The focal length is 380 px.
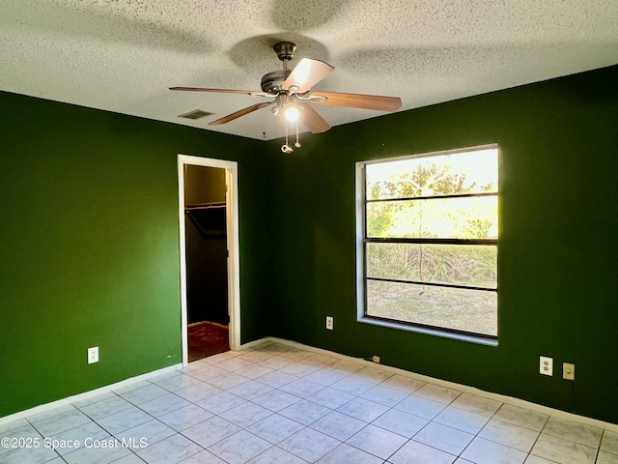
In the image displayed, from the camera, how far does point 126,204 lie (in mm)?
3467

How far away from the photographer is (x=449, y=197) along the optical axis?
335cm

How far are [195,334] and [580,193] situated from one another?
175 inches

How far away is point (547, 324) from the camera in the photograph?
281 cm

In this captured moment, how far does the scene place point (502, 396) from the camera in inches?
118

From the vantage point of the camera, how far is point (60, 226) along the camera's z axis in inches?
121

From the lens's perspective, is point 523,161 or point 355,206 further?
point 355,206

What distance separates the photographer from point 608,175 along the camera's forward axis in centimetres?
256

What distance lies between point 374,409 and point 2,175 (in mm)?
3291

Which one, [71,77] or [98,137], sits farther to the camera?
[98,137]

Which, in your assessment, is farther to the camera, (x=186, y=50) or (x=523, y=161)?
(x=523, y=161)

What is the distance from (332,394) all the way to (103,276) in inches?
87.6

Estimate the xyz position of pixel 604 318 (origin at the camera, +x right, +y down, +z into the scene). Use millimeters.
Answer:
(2024, 591, 2592)

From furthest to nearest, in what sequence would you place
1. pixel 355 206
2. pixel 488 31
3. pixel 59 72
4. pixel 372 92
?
pixel 355 206 → pixel 372 92 → pixel 59 72 → pixel 488 31

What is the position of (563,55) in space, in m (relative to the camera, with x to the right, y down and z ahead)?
(1.58, -1.09, 2.35)

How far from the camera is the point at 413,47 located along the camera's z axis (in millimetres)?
2229

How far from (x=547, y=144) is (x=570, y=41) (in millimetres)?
816

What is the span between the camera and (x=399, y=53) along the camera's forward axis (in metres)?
2.30

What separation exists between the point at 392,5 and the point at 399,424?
8.55ft

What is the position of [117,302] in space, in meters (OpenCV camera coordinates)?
(-1.72, 0.63, 3.40)

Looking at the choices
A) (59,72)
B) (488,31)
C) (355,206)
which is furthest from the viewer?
(355,206)

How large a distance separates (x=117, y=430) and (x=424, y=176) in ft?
10.5

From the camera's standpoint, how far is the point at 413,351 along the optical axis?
11.5 ft
